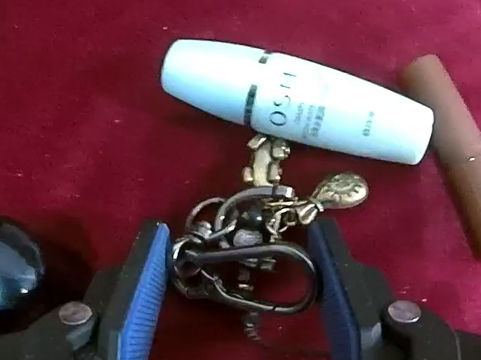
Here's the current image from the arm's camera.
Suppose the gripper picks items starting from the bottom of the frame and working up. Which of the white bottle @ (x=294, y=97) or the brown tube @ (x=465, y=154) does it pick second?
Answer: The white bottle
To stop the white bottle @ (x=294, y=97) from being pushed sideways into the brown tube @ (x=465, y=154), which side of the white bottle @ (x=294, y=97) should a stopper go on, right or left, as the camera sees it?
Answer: Right
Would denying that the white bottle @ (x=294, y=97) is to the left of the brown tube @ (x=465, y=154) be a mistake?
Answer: Yes
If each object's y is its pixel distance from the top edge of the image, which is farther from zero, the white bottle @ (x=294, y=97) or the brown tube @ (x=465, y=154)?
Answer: The brown tube
